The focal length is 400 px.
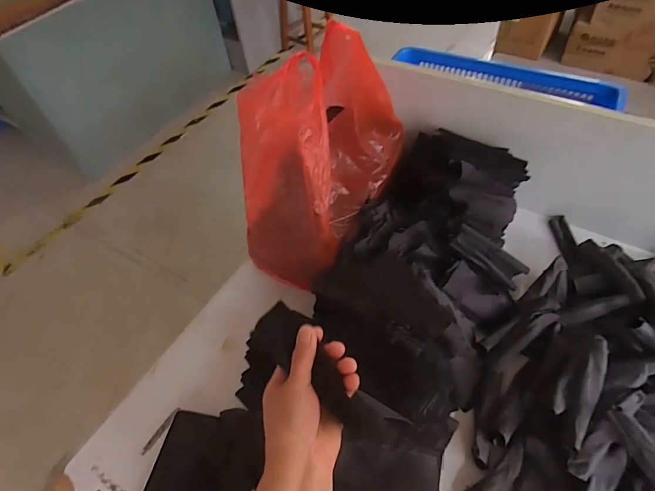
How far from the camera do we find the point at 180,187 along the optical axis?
2.18 m

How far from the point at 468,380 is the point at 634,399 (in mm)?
215

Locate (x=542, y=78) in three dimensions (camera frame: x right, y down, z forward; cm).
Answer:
(58.9, -45.7, 110.5)

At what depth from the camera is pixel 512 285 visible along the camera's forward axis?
2.364 feet

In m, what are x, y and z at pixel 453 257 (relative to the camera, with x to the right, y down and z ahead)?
(0.209, 0.020, 0.666)

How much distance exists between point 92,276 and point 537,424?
1989mm

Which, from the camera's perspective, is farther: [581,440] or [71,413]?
[71,413]

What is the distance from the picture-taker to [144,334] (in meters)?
2.04

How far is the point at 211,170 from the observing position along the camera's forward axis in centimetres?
223.2

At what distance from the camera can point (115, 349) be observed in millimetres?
2006

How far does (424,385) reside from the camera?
1.890ft

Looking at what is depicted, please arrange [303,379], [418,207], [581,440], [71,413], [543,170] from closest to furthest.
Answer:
1. [303,379]
2. [581,440]
3. [418,207]
4. [543,170]
5. [71,413]

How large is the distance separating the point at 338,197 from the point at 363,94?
181 millimetres

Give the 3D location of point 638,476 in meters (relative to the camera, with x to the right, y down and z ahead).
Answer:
(0.398, 0.296, 0.515)

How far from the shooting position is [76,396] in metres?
1.94

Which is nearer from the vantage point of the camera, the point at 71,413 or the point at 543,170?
the point at 543,170

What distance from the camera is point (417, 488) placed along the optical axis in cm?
46.3

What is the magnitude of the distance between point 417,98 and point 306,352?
616 millimetres

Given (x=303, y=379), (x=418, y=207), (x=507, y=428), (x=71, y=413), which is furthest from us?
(x=71, y=413)

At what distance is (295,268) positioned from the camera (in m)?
0.72

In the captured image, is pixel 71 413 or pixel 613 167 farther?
pixel 71 413

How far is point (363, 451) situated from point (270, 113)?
483 millimetres

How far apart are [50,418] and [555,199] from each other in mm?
2232
